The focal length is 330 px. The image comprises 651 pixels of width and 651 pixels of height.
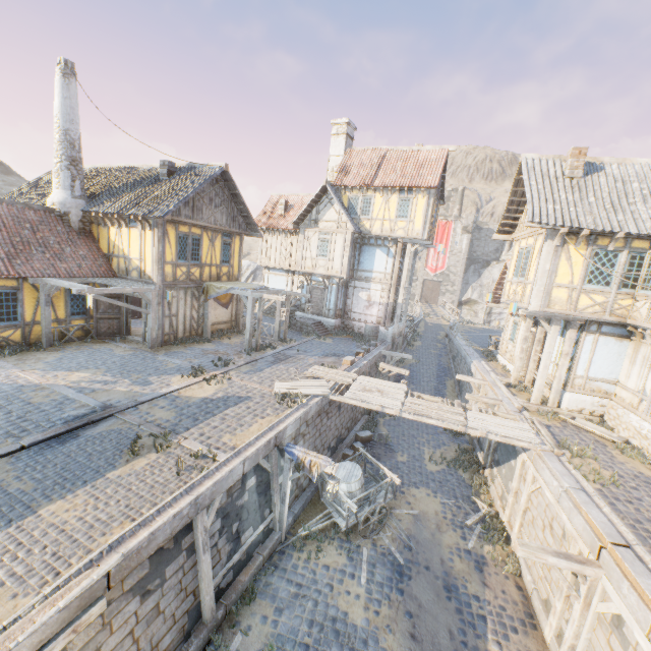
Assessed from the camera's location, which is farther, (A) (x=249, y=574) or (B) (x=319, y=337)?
(B) (x=319, y=337)

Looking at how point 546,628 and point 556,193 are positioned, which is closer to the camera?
point 546,628

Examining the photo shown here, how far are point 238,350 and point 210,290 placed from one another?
351cm

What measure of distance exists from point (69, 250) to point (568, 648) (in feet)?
68.2

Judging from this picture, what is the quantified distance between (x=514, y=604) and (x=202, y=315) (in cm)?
1670

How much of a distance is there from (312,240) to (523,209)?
42.1 feet

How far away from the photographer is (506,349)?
19.9 metres

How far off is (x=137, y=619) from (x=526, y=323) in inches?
658

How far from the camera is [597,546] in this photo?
21.4 ft

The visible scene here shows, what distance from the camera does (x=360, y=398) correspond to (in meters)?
11.6

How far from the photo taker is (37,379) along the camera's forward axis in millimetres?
10602

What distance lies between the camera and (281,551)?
9.21 m

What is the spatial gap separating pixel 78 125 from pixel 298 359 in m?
14.9

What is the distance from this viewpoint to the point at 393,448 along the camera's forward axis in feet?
50.2

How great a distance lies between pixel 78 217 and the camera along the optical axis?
15.3 meters

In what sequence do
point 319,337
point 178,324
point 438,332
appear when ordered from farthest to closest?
point 438,332, point 319,337, point 178,324

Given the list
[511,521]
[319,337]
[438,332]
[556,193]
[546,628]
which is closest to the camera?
[546,628]

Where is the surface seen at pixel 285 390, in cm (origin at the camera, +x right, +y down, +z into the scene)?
(-148, 237, 1195)

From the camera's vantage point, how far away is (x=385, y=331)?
22328mm

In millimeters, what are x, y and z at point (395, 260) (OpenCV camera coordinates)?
(4706, -4363, 21984)

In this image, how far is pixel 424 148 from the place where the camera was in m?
21.3

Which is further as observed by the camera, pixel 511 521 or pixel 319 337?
pixel 319 337

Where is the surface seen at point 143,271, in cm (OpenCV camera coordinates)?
(-831, -249, 1490)
